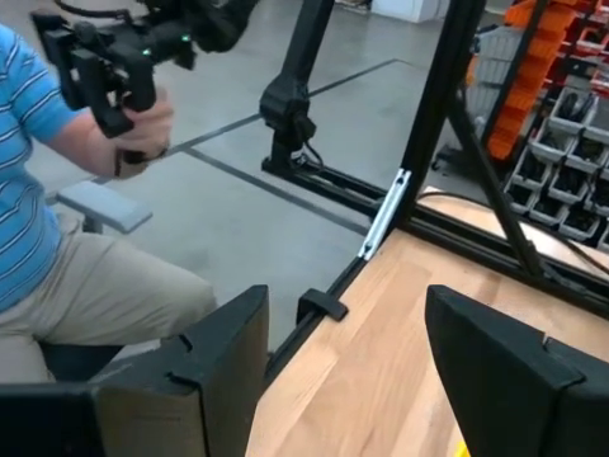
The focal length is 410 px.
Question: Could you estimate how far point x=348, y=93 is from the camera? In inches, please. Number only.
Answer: 142.4

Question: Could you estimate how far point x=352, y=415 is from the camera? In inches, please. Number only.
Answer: 16.7

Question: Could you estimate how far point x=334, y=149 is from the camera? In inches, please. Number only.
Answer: 107.8

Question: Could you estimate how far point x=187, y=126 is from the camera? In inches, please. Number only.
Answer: 111.4

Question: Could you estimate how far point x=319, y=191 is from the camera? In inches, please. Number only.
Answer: 29.5

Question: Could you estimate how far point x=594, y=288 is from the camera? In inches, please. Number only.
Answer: 23.8

